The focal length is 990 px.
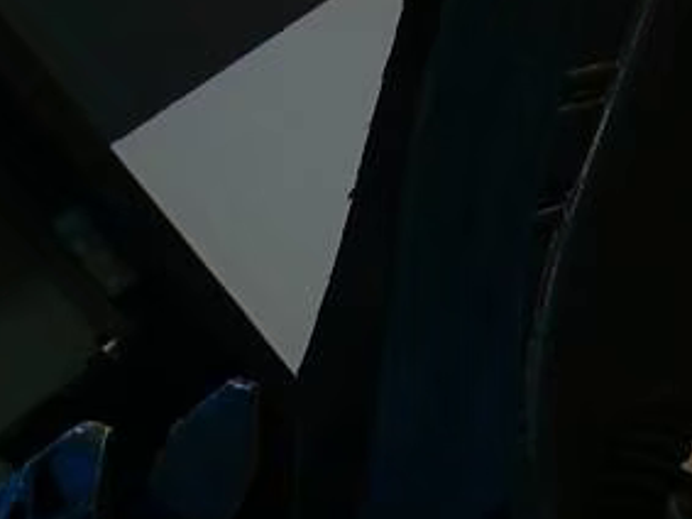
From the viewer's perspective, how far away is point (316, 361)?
152 mm

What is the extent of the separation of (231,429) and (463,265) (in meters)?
0.186

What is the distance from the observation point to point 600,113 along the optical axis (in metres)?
0.091

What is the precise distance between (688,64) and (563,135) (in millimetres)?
14

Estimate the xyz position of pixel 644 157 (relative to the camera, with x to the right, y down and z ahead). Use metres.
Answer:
(0.027, -0.009, 0.090)

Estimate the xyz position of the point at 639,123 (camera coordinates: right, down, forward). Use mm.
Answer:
(27, -13, 90)

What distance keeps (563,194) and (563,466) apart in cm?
2.6

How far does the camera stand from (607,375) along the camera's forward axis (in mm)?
87

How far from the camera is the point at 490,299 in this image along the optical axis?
0.107 meters

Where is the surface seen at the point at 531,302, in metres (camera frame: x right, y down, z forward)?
(0.018, 0.004, 0.093)

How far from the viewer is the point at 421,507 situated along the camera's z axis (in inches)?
4.85

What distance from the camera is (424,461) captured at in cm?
12.4

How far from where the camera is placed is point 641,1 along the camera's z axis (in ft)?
0.299

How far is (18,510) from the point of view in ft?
0.734

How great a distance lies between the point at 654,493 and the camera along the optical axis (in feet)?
0.286

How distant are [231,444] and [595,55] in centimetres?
21.5
